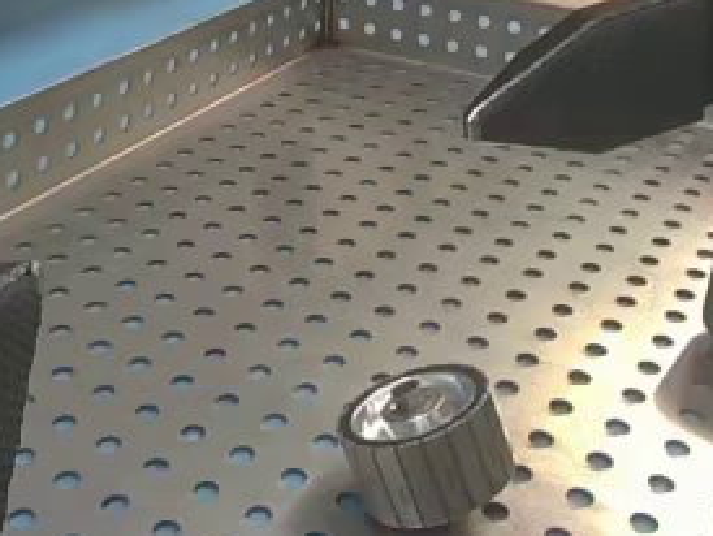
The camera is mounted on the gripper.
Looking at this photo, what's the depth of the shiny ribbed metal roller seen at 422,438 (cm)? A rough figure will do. 21 cm
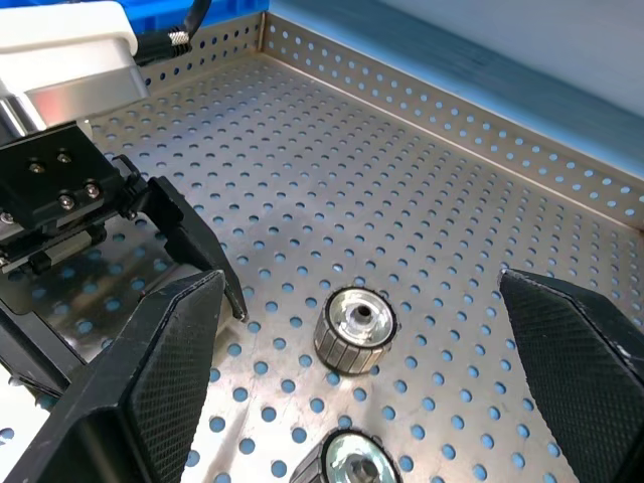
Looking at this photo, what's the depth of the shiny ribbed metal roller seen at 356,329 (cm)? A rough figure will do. 18 cm
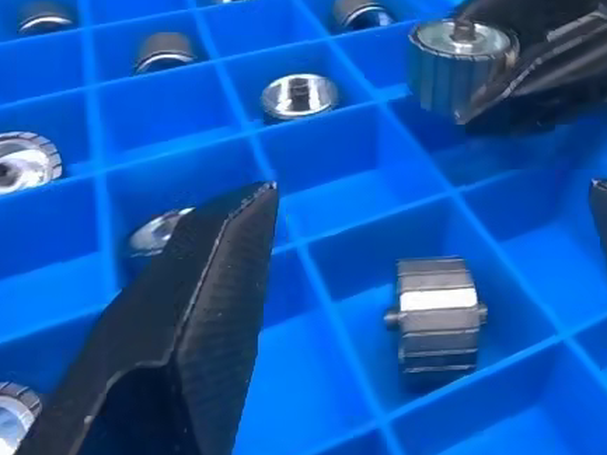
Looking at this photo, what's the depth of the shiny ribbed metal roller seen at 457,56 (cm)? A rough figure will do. 17 cm
